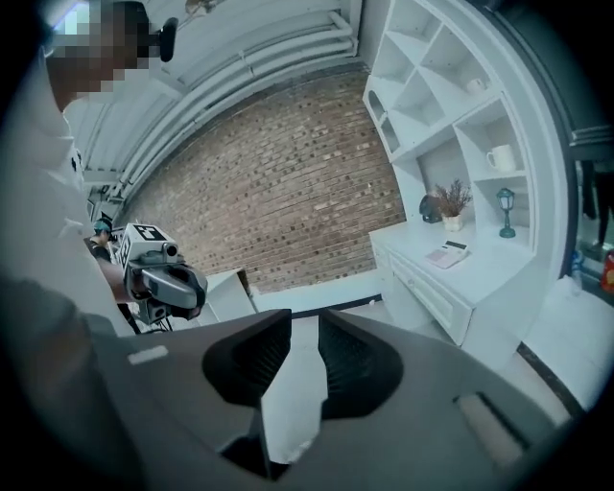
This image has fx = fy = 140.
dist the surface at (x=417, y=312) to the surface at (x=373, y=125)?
1638 mm
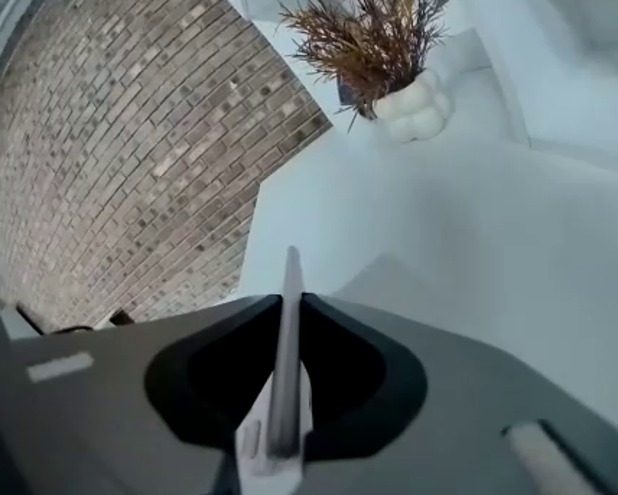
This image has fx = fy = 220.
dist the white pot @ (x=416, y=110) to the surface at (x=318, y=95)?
571 mm
